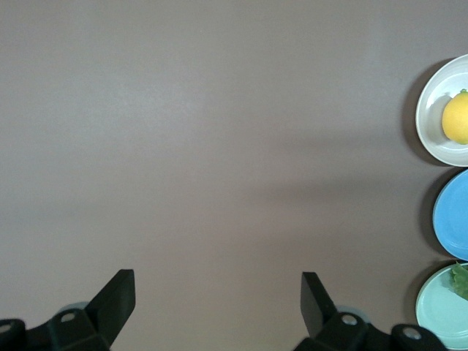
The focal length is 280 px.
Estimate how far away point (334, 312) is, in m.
0.114
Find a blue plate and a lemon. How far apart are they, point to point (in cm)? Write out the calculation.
Blue plate: at (450, 208), depth ≈ 54.7 cm
Lemon: at (455, 111), depth ≈ 48.4 cm
Offset across the image ≈ 17.9 cm
Depth offset = 54.7 − 48.4 = 6.3 cm
Straight-line distance = √(offset across the image² + depth offset²) = √(17.9² + 6.3²) = 19.0 cm
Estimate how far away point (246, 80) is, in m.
0.512
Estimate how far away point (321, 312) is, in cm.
11.4
